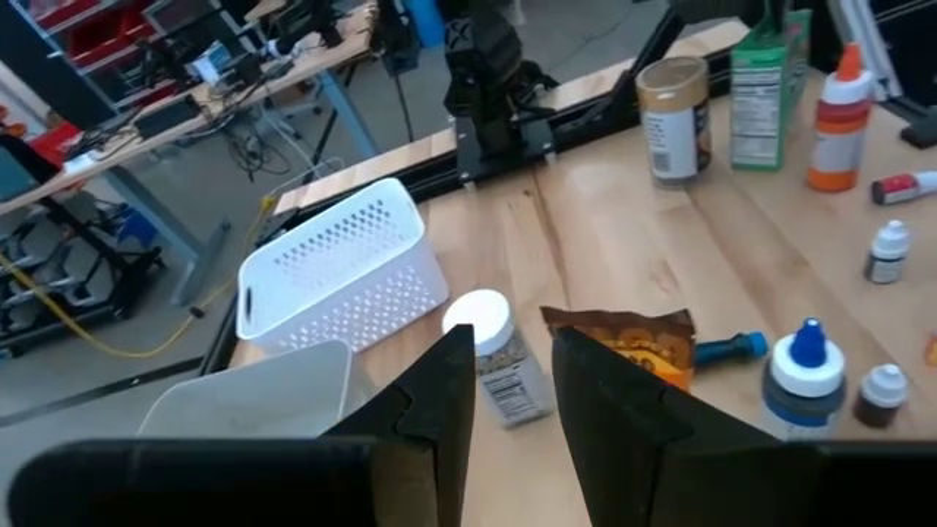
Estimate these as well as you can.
Q: Moving the cap at (886, 381) the least distance sideways to touch a side border, which border, left or right, would it touch?
A: Right
Q: Which half of the frame is the better place to drop a tool that must not touch the part of the white bin at (281, 397), right or left?
A: Right
Q: Is the left half of the image free of the cap at (886, 381)?
A: Yes
Q: Which half of the picture would contain the part of the white bin at (281, 397), left or right, after a flip that keeps the left and right edges where they are?
A: Left
